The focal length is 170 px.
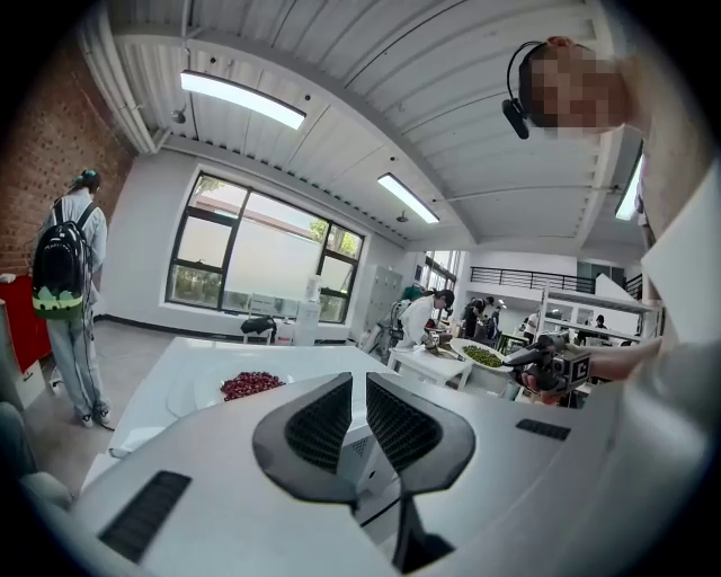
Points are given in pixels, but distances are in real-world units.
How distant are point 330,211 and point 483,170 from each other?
2.654 metres

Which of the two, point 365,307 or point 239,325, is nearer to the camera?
point 239,325

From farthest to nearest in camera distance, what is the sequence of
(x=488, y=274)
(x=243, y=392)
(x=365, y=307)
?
1. (x=488, y=274)
2. (x=365, y=307)
3. (x=243, y=392)

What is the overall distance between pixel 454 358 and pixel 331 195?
3.315m

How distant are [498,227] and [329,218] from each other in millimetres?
3317

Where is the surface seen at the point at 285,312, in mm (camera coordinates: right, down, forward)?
(-1499, 407, 3259)

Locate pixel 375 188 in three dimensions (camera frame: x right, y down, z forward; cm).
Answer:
(25.3, -170.0, 253.6)

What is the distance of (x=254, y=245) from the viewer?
2.699 m

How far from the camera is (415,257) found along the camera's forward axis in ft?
16.403

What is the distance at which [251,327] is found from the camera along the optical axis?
210.1cm

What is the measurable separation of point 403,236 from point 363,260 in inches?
53.48

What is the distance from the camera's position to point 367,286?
3.672 metres

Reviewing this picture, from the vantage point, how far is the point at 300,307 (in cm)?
286.2

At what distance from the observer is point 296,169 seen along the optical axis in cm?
231.7

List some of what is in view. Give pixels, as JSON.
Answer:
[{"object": "beans", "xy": [249, 384]}]

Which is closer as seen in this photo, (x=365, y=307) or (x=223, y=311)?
(x=223, y=311)

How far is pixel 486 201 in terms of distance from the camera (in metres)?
2.000

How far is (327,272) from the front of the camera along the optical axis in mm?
3725
